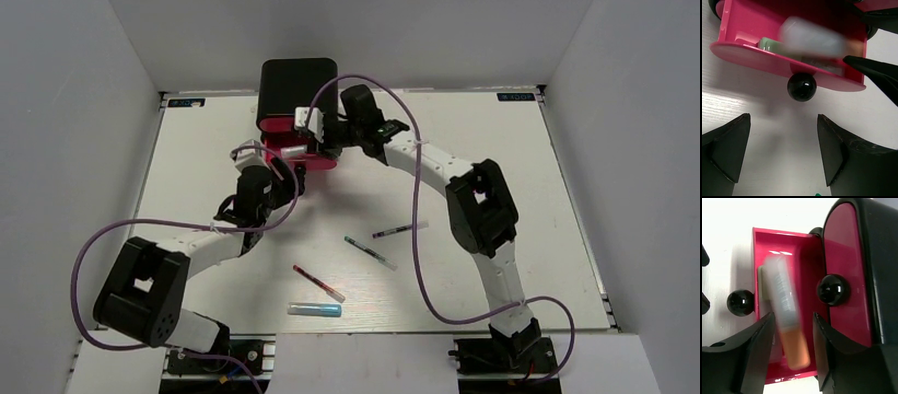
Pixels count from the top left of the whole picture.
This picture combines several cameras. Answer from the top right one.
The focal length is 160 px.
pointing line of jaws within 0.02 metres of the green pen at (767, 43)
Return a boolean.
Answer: false
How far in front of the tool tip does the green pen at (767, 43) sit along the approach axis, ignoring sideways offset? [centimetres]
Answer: Approximately 5.9 centimetres.
